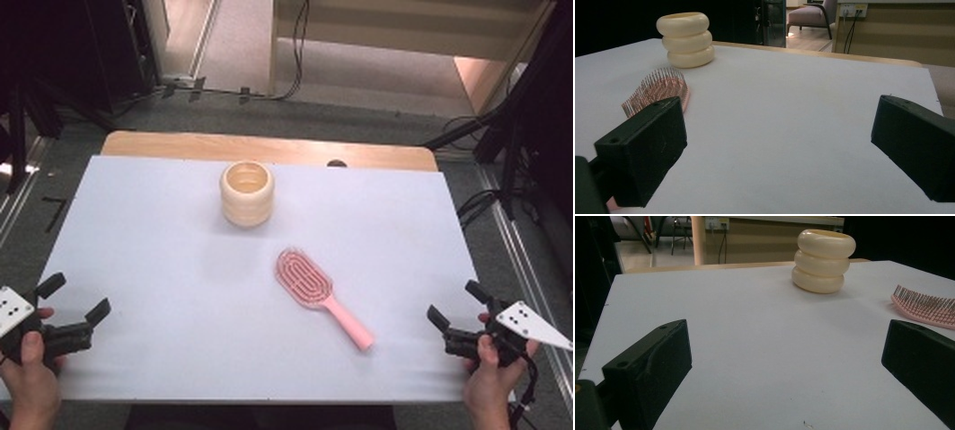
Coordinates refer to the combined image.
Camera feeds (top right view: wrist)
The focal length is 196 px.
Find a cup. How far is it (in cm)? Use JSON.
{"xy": [687, 39], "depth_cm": 38.1}
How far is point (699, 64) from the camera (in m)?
0.414
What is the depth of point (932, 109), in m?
0.238
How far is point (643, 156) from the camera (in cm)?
6.2
